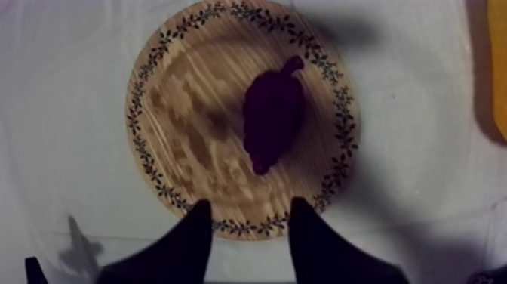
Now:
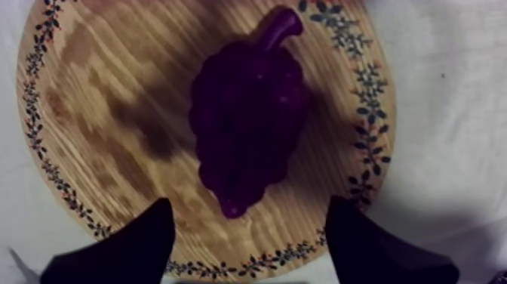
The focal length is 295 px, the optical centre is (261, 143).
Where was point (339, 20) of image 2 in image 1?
[326, 63]
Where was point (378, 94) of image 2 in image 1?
[347, 105]
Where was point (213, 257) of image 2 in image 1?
[241, 215]
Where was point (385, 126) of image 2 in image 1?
[353, 124]
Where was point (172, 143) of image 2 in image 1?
[229, 131]
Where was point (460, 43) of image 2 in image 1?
[405, 76]
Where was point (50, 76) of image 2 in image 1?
[156, 81]
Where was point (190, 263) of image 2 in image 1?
[224, 220]
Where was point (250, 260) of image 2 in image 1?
[266, 220]
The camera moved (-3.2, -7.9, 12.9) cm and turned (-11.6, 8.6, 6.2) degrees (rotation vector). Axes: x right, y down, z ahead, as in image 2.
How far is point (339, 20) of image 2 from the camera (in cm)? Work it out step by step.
Match in image 1: (326, 63)
Lens distortion: too large to triangulate
Estimated depth ~ 15.1 cm
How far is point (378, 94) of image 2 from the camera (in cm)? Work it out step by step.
Match in image 1: (347, 105)
Lens distortion: too large to triangulate
Estimated depth ~ 16.7 cm
